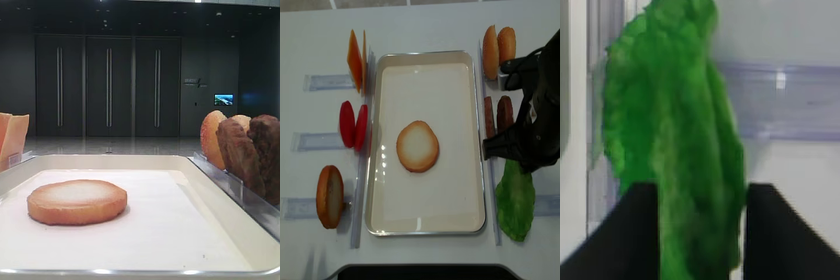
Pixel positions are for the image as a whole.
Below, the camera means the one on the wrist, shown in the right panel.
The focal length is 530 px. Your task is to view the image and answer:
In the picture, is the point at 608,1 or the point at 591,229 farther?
the point at 591,229

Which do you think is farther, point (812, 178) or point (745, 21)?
point (812, 178)

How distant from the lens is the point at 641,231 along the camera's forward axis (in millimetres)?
97

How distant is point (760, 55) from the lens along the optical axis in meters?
0.219

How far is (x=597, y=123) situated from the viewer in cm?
22.8

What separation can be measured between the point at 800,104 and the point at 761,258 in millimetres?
137

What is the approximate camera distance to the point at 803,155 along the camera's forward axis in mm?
238

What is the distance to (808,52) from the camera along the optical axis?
0.219 metres

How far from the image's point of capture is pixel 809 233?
96 millimetres

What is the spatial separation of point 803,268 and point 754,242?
23mm

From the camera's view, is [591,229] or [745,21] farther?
[591,229]

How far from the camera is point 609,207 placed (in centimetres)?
24.7

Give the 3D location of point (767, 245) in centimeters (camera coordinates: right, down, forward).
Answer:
(1.2, 1.8, 9.3)

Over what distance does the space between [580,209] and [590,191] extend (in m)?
0.010

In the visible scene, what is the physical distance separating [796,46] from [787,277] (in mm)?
151

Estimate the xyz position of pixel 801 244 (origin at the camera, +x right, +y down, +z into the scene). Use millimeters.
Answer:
(17, 17, 91)

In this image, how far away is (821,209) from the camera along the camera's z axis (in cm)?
24.9
